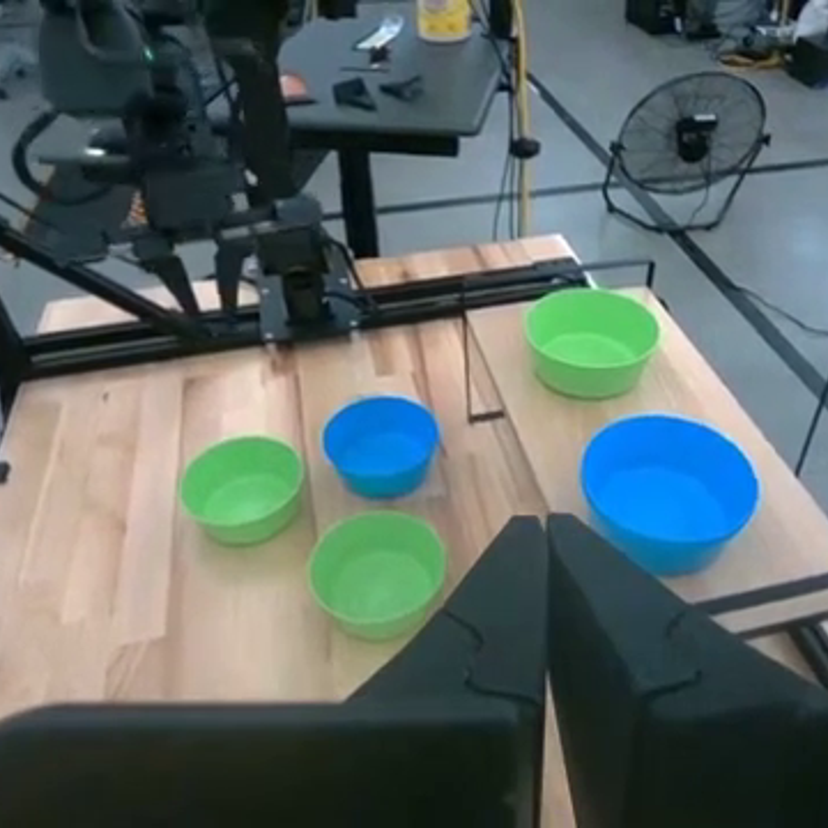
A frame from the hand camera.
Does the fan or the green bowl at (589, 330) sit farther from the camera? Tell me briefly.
the fan
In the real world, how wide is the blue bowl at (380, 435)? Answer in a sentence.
It's about 0.116 metres across.
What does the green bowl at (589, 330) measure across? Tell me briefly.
Somewhere near 0.113 metres.
